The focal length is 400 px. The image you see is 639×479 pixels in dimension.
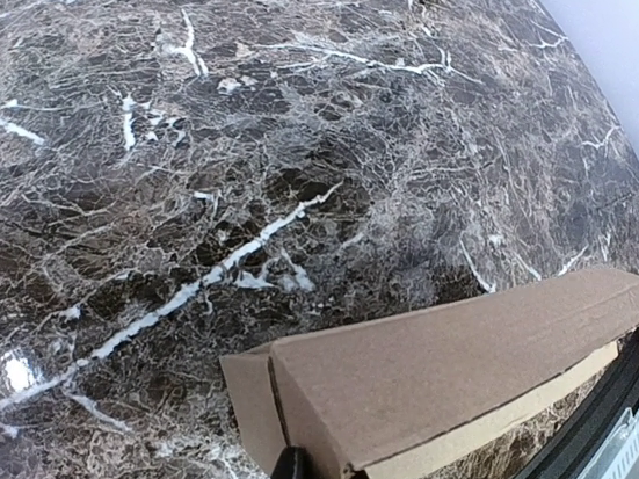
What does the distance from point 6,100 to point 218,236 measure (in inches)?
6.58

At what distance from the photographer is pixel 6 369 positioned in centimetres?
14.7

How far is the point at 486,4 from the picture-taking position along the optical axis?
0.437 m

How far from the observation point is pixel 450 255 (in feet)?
0.877

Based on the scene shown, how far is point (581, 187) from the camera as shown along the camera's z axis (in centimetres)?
37.5

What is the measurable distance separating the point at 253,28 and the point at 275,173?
0.126 m

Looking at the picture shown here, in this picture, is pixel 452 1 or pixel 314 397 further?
pixel 452 1

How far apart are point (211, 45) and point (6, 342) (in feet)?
0.744

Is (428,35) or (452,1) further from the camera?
(452,1)

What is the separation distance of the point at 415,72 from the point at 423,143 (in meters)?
0.077

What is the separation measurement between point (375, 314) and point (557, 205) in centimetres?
24.1

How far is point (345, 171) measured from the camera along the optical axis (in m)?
0.256

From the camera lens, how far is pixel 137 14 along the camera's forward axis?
9.35 inches

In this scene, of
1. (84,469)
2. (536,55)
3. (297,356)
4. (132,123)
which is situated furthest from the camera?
(536,55)

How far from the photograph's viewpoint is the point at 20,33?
0.653 ft

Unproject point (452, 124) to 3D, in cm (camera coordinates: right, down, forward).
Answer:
(11.2, -9.7, 31.4)

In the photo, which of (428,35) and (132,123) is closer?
(132,123)

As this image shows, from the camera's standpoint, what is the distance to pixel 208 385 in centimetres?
18.5

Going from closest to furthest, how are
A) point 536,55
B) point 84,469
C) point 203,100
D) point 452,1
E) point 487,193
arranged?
1. point 84,469
2. point 203,100
3. point 487,193
4. point 452,1
5. point 536,55

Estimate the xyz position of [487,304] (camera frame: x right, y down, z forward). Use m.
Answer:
(0.065, 0.025, 0.143)

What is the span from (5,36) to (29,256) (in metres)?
0.171

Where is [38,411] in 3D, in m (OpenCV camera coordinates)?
(-0.137, 0.083, 0.148)

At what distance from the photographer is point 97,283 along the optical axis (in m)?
0.180
